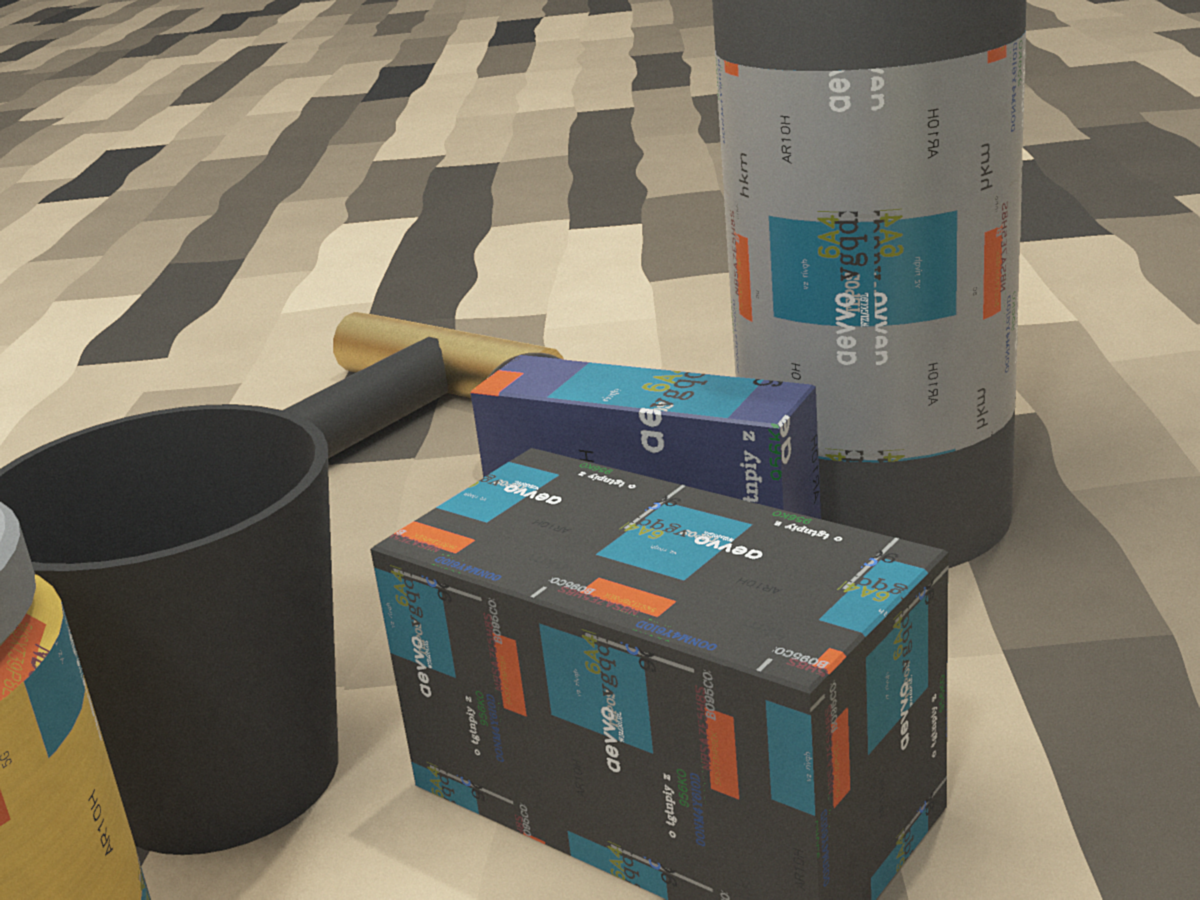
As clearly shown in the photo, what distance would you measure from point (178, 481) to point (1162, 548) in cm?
29.3

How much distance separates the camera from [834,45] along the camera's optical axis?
1.235 feet

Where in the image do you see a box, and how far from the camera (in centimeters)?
(673,680), 29.5 centimeters

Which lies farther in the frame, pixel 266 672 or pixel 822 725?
pixel 266 672

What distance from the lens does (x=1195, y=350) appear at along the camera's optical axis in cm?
57.5

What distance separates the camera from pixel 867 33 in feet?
1.223

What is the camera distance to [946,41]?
375mm

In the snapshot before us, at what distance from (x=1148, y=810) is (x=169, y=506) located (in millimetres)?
260

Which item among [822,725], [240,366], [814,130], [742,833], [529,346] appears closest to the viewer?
[822,725]

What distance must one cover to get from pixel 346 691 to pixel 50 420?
0.926 feet

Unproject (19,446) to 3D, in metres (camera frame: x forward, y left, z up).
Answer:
(0.605, 0.244, 0.001)

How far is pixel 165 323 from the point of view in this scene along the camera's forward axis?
2.402 ft

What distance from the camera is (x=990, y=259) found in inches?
16.11

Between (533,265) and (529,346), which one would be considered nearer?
(529,346)

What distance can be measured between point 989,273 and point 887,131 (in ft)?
0.184

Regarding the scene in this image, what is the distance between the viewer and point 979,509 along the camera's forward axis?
1.449 ft

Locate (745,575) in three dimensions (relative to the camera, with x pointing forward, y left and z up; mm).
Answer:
(313, -32, -27)

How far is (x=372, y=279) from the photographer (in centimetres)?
76.4
